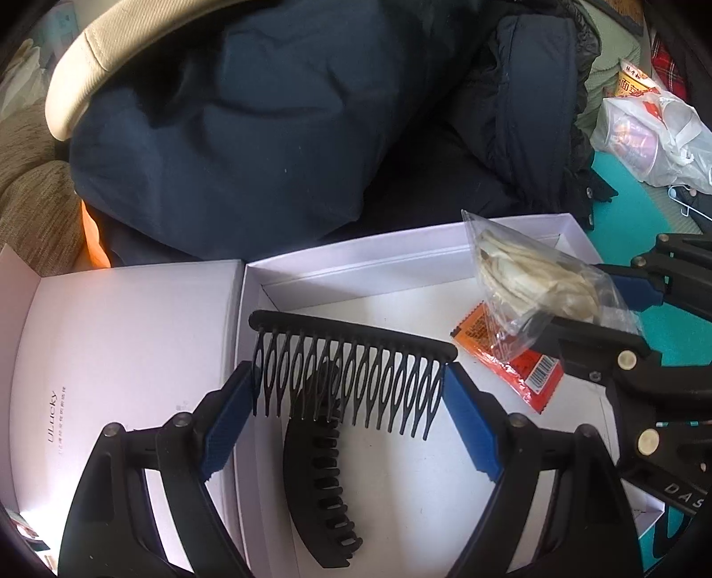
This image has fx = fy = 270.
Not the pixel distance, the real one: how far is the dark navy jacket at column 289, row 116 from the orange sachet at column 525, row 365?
6.8 in.
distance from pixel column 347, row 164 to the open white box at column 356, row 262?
2.5 in.
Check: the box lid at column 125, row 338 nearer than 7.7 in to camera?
Yep.
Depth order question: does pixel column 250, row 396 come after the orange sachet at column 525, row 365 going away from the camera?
Nope.
